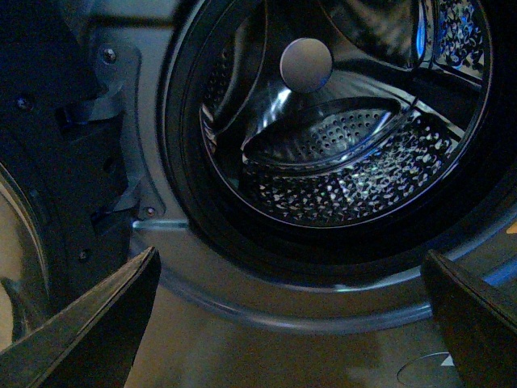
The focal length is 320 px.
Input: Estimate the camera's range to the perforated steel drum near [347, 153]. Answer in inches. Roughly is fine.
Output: Estimated at 29 in.
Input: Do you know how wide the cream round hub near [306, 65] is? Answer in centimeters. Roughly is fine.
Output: I'd say 11 cm.
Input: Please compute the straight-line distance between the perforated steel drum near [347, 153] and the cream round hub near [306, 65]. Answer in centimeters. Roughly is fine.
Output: roughly 22 cm
